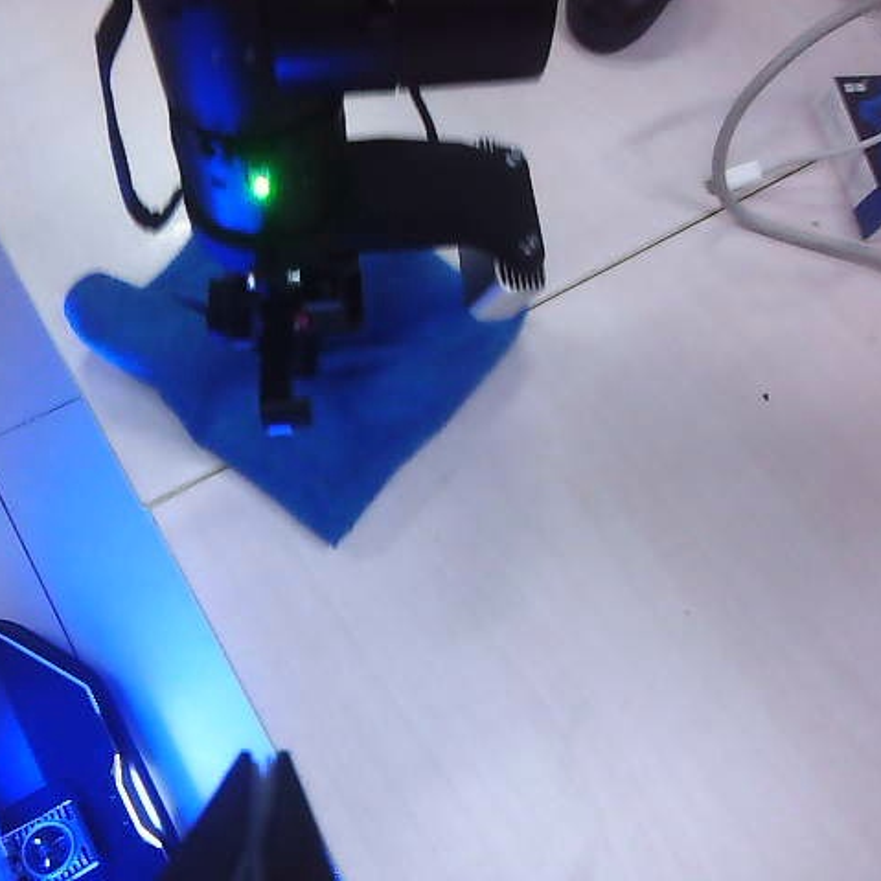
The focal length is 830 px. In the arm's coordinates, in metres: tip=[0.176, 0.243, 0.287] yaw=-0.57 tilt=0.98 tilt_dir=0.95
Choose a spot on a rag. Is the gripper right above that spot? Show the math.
Rag: pixel (350, 412)
Where the gripper would land: (264, 799)
Gap right in the image ≈ 0.029 m
Gap up in the image ≈ 0.164 m
Image right, in the arm's axes = (cos(yaw), sin(yaw)) = (cos(-0.57), sin(-0.57)) = (0.842, -0.540)
Image up, in the arm's axes = (-sin(yaw), cos(yaw)) = (0.540, 0.842)
Move = gap right × image right + gap up × image up = 0.029 × (0.842, -0.540) + 0.164 × (0.540, 0.842) = (0.113, 0.122) m
Target = tip + move = (0.176, 0.243) + (0.113, 0.122) = (0.289, 0.365) m
Distance to move = √(0.113² + 0.122²) = 0.166 m
Lined up (within 0.02 m)? 0.166 ≥ 0.02, so no
